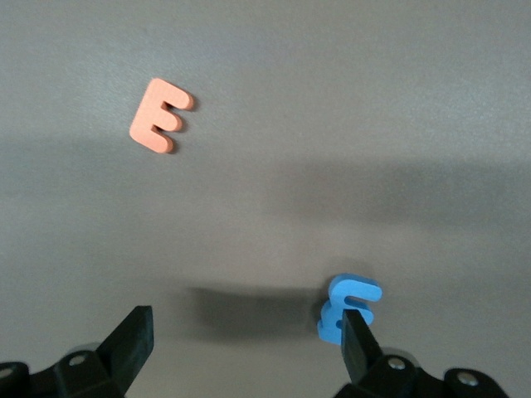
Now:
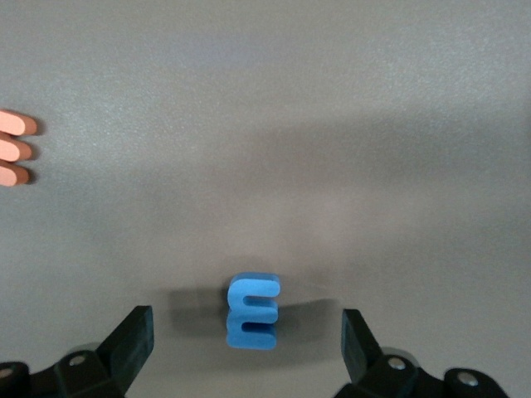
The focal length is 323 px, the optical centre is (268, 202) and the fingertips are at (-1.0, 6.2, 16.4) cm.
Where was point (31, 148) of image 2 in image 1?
[183, 121]
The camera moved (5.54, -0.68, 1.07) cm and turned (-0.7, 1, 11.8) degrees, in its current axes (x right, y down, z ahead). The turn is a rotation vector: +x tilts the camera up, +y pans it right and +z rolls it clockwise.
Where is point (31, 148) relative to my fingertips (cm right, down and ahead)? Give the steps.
In image 1: (183, 121)
Lens distortion: small
Without the rotation = (183, 121) rotated by (0.7, -1, -11.8) degrees = (161, 136)
Disparity in x = 161 - 31 = 130 px
Pixels from centre = 161 - 268 = -107 px
Depth = (focal length * move right - pixels from centre * move ahead) / disparity = (323 * 5.54 - (-107) * 1.07) / 130 = (1789.42 - (-114.49)) / 130 = 1903.91 / 130 = 14.6 cm
Right of the camera = (x - centre x) * depth / focal length = (31 - 268) * 14.6 / 323 = -10.7 cm
Down from the camera = (y - centre y) * depth / focal length = (148 - 202) * 14.6 / 323 = -2.4 cm
From the fingertips = (right, down, depth) - fingertips = (-10.7, -2.4, 14.6) - (-1.0, 6.2, 16.4) = (-9.7, -8.6, -1.8) cm
Is that point where the fingertips would close? no
